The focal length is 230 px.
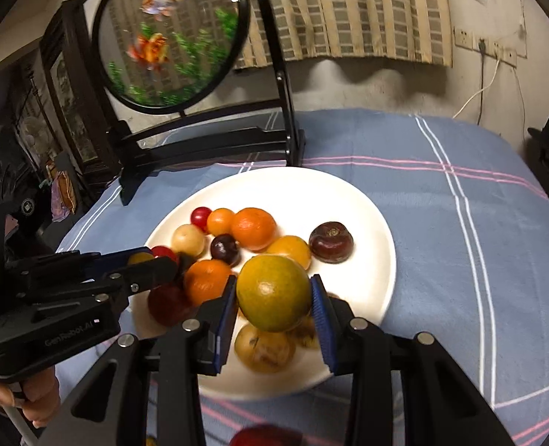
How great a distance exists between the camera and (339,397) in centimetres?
12.4

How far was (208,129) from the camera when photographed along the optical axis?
51.4cm

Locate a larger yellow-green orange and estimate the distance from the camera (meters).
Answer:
[273,293], 0.098 meters

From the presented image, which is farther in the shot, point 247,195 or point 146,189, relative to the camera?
point 146,189

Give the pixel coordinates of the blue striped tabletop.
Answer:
(483, 222)

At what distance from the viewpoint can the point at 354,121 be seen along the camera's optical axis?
0.38m

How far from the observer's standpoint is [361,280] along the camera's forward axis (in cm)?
17.7

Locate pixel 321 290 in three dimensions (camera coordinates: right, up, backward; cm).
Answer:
(2.2, -3.1, -10.1)

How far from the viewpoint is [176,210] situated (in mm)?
269

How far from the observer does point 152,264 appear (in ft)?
0.43

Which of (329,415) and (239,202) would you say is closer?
(329,415)

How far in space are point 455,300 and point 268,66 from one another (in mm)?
975

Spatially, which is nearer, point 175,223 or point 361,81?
point 175,223

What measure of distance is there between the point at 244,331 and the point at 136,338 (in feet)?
0.31

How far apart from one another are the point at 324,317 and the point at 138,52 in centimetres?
41.7

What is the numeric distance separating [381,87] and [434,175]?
705 millimetres

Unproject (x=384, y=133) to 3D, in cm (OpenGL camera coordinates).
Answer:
(18.4, 14.9, -32.9)

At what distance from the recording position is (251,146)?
341mm

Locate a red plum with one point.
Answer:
(258, 445)

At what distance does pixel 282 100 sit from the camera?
274 mm
